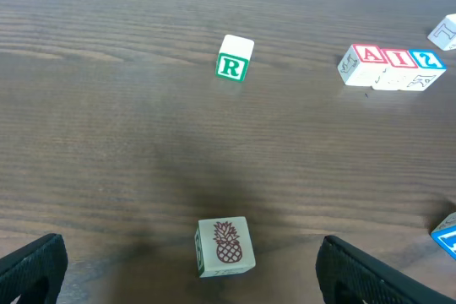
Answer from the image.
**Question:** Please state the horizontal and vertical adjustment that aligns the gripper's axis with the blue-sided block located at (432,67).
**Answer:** Right: 24.1 cm / up: 2.9 cm

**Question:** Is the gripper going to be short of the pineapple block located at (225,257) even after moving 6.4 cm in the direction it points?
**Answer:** No

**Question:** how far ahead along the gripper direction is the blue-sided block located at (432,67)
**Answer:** ~20.8 cm

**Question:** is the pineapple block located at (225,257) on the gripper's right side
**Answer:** Yes

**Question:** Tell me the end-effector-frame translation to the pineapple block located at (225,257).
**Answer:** Right: 2.1 cm / down: 5.0 cm / forward: 4.3 cm

